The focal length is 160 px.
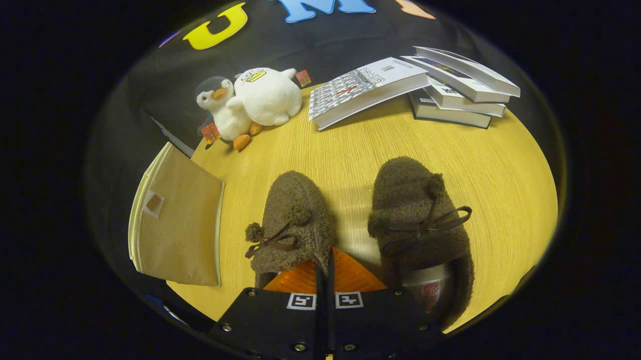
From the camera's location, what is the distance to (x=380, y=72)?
0.23 m

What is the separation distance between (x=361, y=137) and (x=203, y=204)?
320 mm

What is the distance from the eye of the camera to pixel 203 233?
0.727 ft

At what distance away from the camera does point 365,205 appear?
0.21m

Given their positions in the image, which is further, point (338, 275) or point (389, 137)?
point (389, 137)

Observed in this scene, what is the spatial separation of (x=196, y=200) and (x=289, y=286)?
261mm

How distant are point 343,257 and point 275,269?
2.15 inches

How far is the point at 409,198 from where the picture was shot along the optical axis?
0.12 metres

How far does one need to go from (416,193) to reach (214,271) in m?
0.33

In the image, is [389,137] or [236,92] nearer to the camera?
[389,137]

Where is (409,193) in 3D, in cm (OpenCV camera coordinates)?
(7.2, 0.7, 12.7)

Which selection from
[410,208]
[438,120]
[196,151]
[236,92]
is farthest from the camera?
[196,151]

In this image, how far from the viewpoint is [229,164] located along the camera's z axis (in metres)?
0.37

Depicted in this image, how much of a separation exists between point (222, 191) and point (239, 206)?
78mm

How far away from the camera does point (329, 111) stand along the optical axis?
0.851ft

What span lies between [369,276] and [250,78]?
1.478ft

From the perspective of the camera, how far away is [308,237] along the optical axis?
0.12 meters

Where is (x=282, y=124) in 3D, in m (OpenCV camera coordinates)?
(-0.103, -0.173, 0.362)

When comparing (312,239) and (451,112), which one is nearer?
(312,239)

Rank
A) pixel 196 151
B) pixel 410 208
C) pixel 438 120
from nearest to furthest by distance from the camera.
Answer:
1. pixel 410 208
2. pixel 438 120
3. pixel 196 151

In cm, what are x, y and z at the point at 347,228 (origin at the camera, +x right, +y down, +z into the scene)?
(2.9, 6.1, 19.7)

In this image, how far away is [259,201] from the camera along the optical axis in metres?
0.27

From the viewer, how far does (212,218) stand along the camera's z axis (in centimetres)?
25.7
